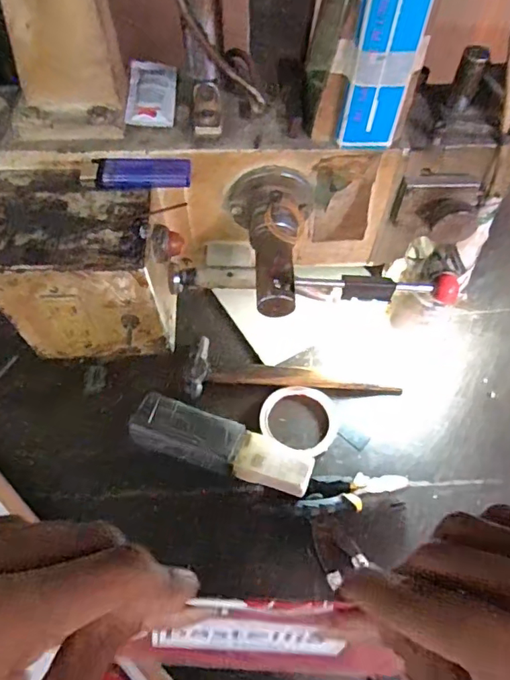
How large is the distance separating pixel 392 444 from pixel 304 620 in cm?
45.2

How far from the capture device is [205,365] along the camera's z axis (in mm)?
636

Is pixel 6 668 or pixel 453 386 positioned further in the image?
pixel 453 386

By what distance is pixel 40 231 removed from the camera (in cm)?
36.9

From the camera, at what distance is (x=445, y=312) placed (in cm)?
71.1

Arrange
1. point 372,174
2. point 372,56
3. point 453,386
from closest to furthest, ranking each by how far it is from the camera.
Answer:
point 372,56, point 372,174, point 453,386

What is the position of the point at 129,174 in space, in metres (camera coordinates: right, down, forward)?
(-0.094, -0.125, 0.386)

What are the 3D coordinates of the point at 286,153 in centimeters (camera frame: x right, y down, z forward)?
(2.5, -14.4, 39.4)

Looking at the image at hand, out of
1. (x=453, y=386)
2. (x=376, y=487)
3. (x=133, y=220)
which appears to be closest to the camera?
(x=133, y=220)

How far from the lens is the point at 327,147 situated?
39.4 cm

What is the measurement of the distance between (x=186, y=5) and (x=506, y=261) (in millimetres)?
564

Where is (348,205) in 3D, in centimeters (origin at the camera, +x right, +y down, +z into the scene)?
(8.1, -11.6, 43.9)

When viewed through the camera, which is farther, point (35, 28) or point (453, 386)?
point (453, 386)

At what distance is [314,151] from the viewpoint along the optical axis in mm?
392

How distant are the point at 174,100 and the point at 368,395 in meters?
0.409

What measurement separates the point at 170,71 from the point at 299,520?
1.479ft

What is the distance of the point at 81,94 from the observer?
1.251 ft

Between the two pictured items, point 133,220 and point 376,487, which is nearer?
point 133,220

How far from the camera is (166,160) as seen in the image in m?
0.387

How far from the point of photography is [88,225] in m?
0.372

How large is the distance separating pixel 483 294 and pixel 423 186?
0.363m

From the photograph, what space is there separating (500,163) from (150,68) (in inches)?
11.76

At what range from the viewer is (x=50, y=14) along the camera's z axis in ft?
1.093
